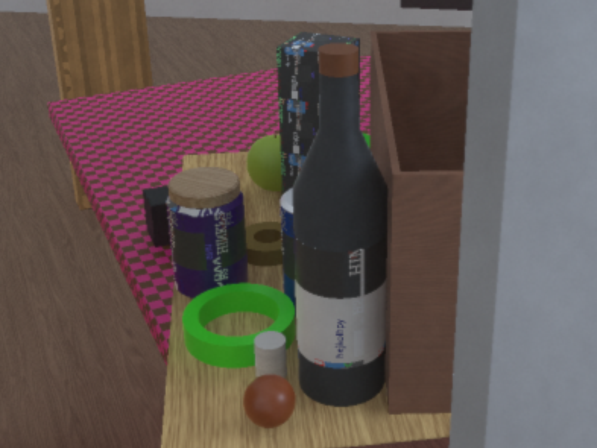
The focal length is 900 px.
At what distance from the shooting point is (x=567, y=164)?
24.3cm

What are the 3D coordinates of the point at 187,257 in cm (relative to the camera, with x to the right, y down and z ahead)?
(-10.8, 3.2, 89.3)

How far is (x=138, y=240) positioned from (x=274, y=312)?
0.235m

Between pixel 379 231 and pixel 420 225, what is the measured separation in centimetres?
4.3

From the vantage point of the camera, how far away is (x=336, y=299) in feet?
2.357

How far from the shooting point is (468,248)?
0.862 feet

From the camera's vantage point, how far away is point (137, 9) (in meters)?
2.394

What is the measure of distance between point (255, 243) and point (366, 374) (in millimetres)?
267

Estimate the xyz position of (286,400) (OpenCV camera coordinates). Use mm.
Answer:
(-9, 140, 730)

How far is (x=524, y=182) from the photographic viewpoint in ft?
0.787

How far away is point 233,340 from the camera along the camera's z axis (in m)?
0.817

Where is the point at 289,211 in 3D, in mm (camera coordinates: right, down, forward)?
(-8, -11, 831)

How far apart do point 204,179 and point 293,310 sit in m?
0.157

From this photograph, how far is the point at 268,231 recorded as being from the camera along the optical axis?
3.323 feet

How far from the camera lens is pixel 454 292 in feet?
2.295

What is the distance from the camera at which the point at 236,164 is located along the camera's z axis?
1.215 meters
